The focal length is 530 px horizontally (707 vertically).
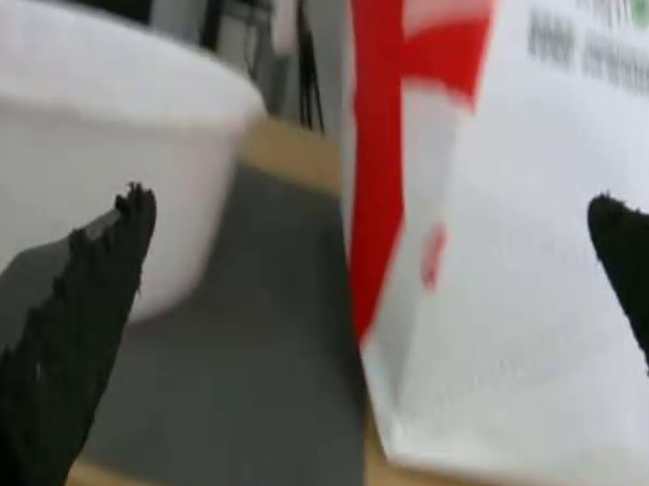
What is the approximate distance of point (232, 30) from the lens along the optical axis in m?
1.75

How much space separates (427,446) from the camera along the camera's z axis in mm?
259

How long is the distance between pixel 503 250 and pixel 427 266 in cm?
3.4

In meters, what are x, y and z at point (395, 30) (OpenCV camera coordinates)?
(0.032, -0.072, 0.235)

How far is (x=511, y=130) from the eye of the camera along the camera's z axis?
0.22 meters

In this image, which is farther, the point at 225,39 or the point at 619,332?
the point at 225,39

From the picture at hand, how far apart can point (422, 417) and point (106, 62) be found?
1.020 feet

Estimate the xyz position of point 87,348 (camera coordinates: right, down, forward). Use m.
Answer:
(-0.045, 0.015, 0.101)

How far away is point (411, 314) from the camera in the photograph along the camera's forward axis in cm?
24.5

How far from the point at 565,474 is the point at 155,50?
0.34 m

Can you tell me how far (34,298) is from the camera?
8.9 cm

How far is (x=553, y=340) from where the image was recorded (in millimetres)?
242

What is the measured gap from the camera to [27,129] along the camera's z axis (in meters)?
0.21

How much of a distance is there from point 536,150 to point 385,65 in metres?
0.07

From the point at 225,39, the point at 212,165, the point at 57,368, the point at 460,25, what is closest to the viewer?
the point at 57,368

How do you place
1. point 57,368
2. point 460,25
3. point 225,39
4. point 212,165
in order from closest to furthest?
point 57,368 → point 460,25 → point 212,165 → point 225,39

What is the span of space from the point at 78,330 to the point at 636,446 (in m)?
0.25

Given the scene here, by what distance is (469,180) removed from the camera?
227 millimetres

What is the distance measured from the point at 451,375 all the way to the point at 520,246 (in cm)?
5.5

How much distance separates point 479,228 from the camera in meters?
0.23

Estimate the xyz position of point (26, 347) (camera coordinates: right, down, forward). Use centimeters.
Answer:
(-4.7, 1.2, 8.5)
